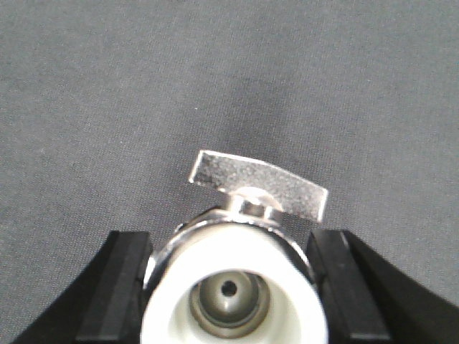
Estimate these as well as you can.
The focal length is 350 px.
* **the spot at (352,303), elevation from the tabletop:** 221 millimetres
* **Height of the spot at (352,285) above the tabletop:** 217 millimetres
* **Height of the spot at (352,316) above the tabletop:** 225 millimetres
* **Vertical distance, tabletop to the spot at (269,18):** 0 millimetres
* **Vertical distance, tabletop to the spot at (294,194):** 184 millimetres
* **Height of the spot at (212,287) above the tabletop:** 179 millimetres
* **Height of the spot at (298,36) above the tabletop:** 0 millimetres
